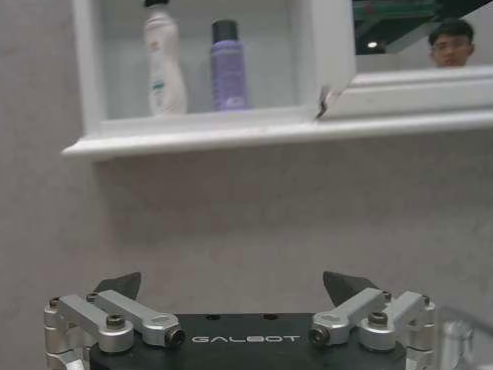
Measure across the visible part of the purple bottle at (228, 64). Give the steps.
Physical span ~ 4.3 cm
Edge pixels: (211, 66), (244, 63)
Apparent span = sqrt((244 - 211)**2 + (66 - 63)**2) = 33 px
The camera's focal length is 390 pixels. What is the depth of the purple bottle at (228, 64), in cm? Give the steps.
Distance from the camera = focal length * physical span / apparent span = 390 * 4.3 / 33 = 50.8 cm
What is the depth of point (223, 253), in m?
0.573
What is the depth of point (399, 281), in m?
0.595
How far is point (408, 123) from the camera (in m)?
0.465
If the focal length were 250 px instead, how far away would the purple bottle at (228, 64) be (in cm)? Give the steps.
Distance from the camera = focal length * physical span / apparent span = 250 * 4.3 / 33 = 32.6 cm
